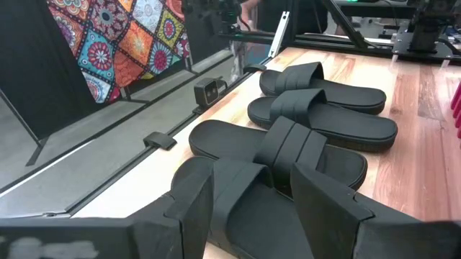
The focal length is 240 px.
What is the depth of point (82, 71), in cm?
194.8
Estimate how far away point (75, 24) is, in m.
1.804
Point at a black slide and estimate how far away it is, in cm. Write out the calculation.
Pixel: (356, 130)
Opposite edges: (255, 100), (396, 134)
Size in the image = √((396 − 255)² + (134 − 100)²) = 145 px
True size ≈ 23.5 cm
Distance = focal length × true size / size in the image = 240 × 23.5 / 145 = 38.9 cm
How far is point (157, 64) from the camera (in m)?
2.585
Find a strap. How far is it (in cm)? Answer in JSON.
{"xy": [293, 79], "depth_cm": 45.8}
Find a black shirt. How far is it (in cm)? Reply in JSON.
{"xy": [307, 25], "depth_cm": 82.6}
